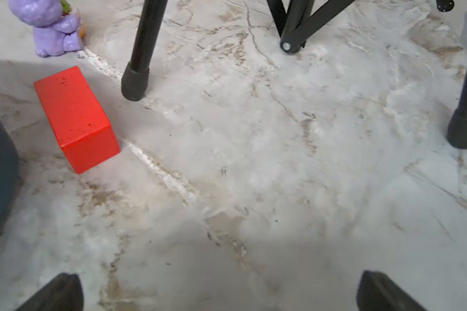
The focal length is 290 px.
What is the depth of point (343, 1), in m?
0.192
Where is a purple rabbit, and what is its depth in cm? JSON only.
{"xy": [34, 2], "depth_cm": 20.7}
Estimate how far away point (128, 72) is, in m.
0.201
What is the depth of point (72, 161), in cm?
16.9
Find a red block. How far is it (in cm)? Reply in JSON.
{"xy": [80, 124], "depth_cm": 16.7}
